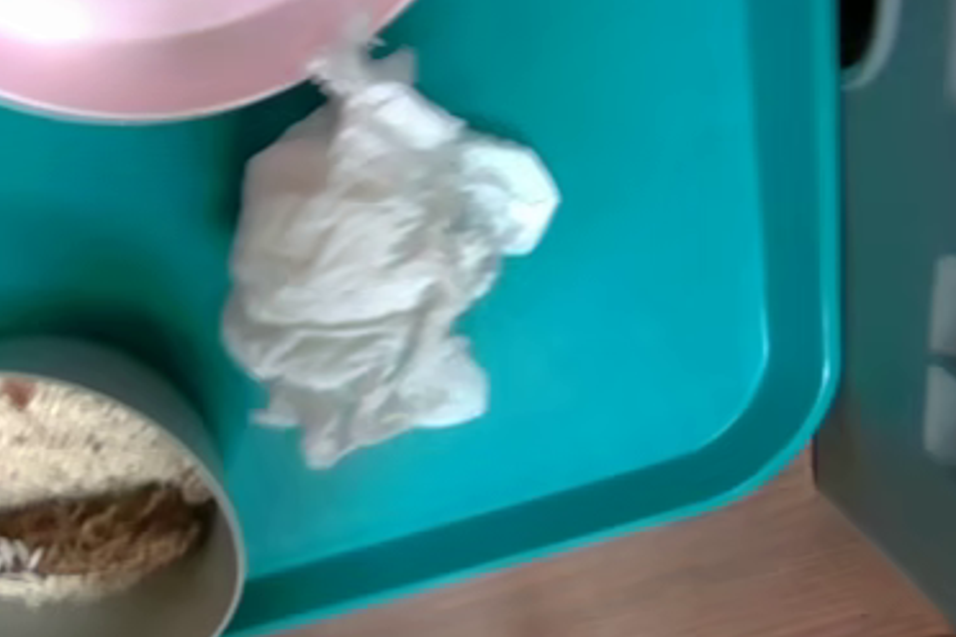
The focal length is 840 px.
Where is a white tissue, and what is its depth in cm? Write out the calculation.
Position in the image: (394, 199)
Edges: (306, 455), (431, 107)
Apparent size = sqrt((431 - 306)^2 + (455 - 107)^2) = 370 px
Real size ≈ 8.4 cm
Distance from the camera = focal length * real size / apparent size = 840 * 8.4 / 370 = 19.1 cm
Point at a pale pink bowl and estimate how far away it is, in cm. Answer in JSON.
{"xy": [91, 37], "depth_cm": 19.1}
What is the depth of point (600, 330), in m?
0.257
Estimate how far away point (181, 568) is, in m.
0.273
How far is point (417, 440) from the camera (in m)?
0.276
